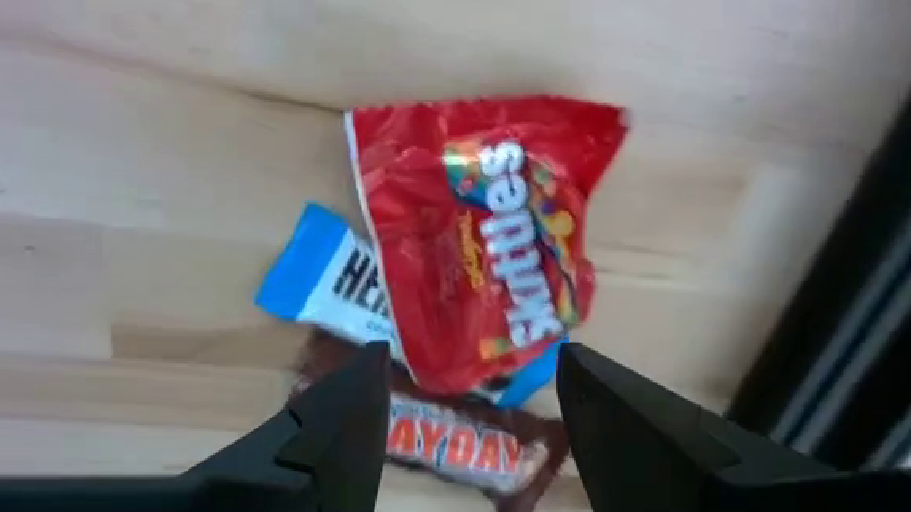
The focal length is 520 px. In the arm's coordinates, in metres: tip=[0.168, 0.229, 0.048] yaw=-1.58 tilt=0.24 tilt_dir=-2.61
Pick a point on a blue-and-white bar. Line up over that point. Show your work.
Blue-and-white bar: at (318, 287)
Going straight down, the gripper lands at: (464, 287)
Error right in the picture ≈ -0.039 m
Error up in the picture ≈ -0.004 m
Picture right, in the arm's axes = (cos(yaw), sin(yaw)) = (cos(-1.58), sin(-1.58)) = (-0.009, -1.000)
Picture up, in the arm's axes = (-sin(yaw), cos(yaw)) = (1.000, -0.009)
Move = error right × picture right + error up × picture up = -0.039 × (-0.009, -1.000) + (-0.004) × (1.000, -0.009) = (-0.004, 0.039) m
Goal = tip + move = (0.168, 0.229) + (-0.004, 0.039) = (0.164, 0.268) m
Length of the move = √((-0.004)² + 0.039²) = 0.039 m
Already lined up (within 0.02 m)? 0.039 ≥ 0.02, so no
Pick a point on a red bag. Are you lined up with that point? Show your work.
Red bag: at (482, 239)
Going straight down, the gripper lands at: (464, 287)
Error right in the picture ≈ 0.005 m
Error up in the picture ≈ 0.012 m
Picture right, in the arm's axes = (cos(yaw), sin(yaw)) = (cos(-1.58), sin(-1.58)) = (-0.009, -1.000)
Picture up, in the arm's axes = (-sin(yaw), cos(yaw)) = (1.000, -0.009)
Move = error right × picture right + error up × picture up = 0.005 × (-0.009, -1.000) + 0.012 × (1.000, -0.009) = (0.012, -0.005) m
Goal = tip + move = (0.168, 0.229) + (0.012, -0.005) = (0.180, 0.224) m
Length of the move = √(0.012² + (-0.005)²) = 0.013 m
Lined up (within 0.02 m)? 0.013 < 0.02, so yes
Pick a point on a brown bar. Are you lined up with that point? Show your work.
Brown bar: at (458, 455)
Going straight down, the gripper lands at: (464, 287)
Error right in the picture ≈ 0.000 m
Error up in the picture ≈ -0.063 m
Picture right, in the arm's axes = (cos(yaw), sin(yaw)) = (cos(-1.58), sin(-1.58)) = (-0.009, -1.000)
Picture up, in the arm's axes = (-sin(yaw), cos(yaw)) = (1.000, -0.009)
Move = error right × picture right + error up × picture up = 0.000 × (-0.009, -1.000) + (-0.063) × (1.000, -0.009) = (-0.063, 0.001) m
Goal = tip + move = (0.168, 0.229) + (-0.063, 0.001) = (0.105, 0.230) m
Length of the move = √((-0.063)² + 0.001²) = 0.063 m
Lined up (within 0.02 m)? 0.063 ≥ 0.02, so no
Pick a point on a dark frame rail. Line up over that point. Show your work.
Dark frame rail: at (872, 302)
Going straight down, the gripper lands at: (464, 287)
Error right in the picture ≈ 0.138 m
Error up in the picture ≈ -0.022 m
Picture right, in the arm's axes = (cos(yaw), sin(yaw)) = (cos(-1.58), sin(-1.58)) = (-0.009, -1.000)
Picture up, in the arm's axes = (-sin(yaw), cos(yaw)) = (1.000, -0.009)
Move = error right × picture right + error up × picture up = 0.138 × (-0.009, -1.000) + (-0.022) × (1.000, -0.009) = (-0.023, -0.138) m
Goal = tip + move = (0.168, 0.229) + (-0.023, -0.138) = (0.145, 0.091) m
Length of the move = √((-0.023)² + (-0.138)²) = 0.140 m
Already lined up (within 0.02 m)? 0.140 ≥ 0.02, so no
